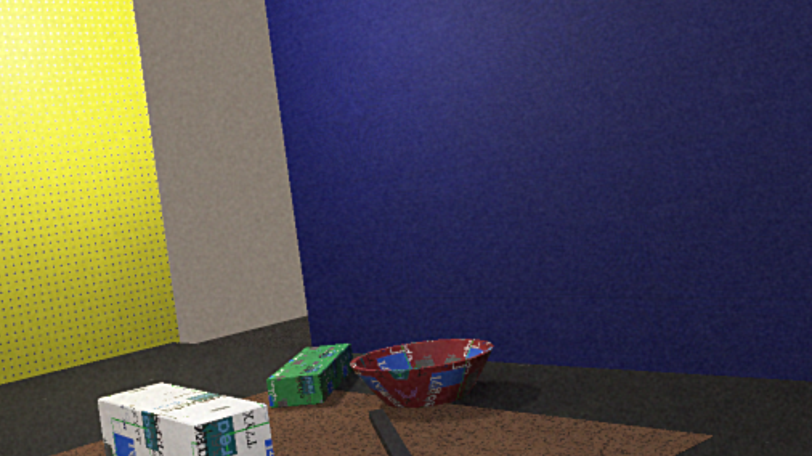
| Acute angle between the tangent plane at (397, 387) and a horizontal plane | 55° |
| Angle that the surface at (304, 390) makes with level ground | 90° |
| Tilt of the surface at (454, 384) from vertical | 36° |
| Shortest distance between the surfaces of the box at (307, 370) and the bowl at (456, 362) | 3.6 cm |
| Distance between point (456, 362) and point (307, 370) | 17.1 cm |
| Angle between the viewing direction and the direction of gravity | 87° |
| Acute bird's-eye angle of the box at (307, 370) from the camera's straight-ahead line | 9° |
